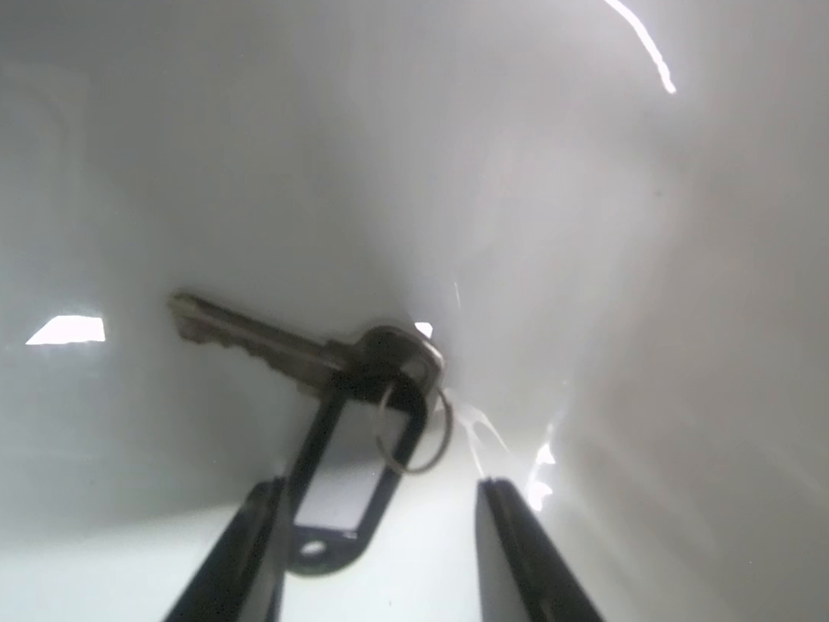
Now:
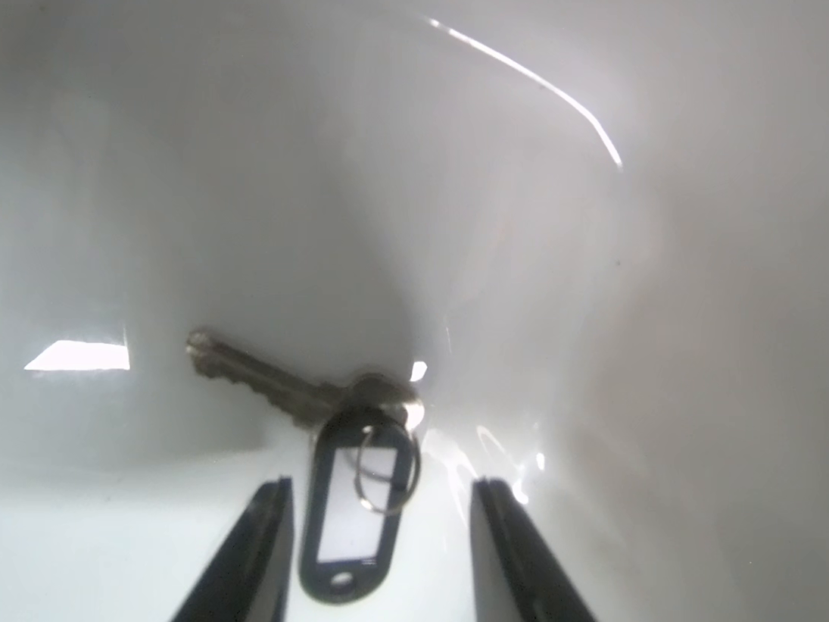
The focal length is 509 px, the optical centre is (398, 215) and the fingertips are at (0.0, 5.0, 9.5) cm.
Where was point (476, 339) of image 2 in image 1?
[488, 300]
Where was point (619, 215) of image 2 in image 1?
[658, 134]
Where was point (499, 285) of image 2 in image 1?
[514, 232]
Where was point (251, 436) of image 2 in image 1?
[245, 413]
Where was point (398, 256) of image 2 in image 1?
[401, 200]
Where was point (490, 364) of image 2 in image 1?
[504, 330]
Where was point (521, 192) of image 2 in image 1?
[543, 114]
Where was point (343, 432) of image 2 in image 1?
[354, 393]
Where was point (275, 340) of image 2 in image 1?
[269, 299]
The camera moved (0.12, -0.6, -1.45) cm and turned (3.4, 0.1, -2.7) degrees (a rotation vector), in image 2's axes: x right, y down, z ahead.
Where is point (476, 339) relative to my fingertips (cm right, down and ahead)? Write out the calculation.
Same point in image 1: (488, 300)
Lens distortion: small
Without the rotation = (488, 300) rotated by (-3.4, -0.1, 2.7) degrees = (483, 336)
Shift in x = 483 - 476 = 7 px, too small to triangulate
Depth ≈ 11.7 cm
Right of the camera ≈ 1.8 cm
Down from the camera ≈ 2.7 cm
Offset = (right, down, depth) - fingertips = (1.8, 2.7, 11.7) - (0.0, 5.0, 9.5) = (1.8, -2.3, 2.2) cm
Between the fingers? no
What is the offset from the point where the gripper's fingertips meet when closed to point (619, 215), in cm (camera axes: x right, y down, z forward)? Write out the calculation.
Same point in image 1: (658, 134)
Lens distortion: small
Without the rotation = (658, 134) rotated by (-3.4, -0.1, 2.7) degrees = (658, 177)
Shift in x = 658 - 619 = 39 px
Pixels from centre = 658 - 398 = 260 px
Depth = (focal length · move right - pixels from centre · move ahead) / shift = (509 · 0.12 - 260 · (-1.45)) / 39 = (61.08 - (-377)) / 39 = 438.08 / 39 = 11.2 cm
Right of the camera = (x - centre x) · depth / focal length = (619 - 398) · 11.2 / 509 = 4.9 cm
Down from the camera = (y - centre y) · depth / focal length = (215 - 215) · 11.2 / 509 = 0.0 cm
Offset = (right, down, depth) - fingertips = (4.9, 0.0, 11.2) - (0.0, 5.0, 9.5) = (4.9, -5.0, 1.7) cm
Between the fingers? no
